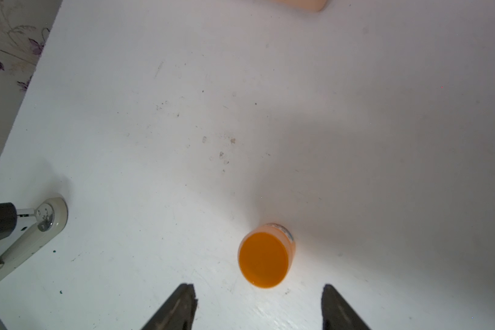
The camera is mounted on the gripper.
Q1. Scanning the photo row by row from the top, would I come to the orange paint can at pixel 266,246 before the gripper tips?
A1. Yes.

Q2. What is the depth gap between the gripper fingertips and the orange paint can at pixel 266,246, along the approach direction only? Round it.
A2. 3 cm.

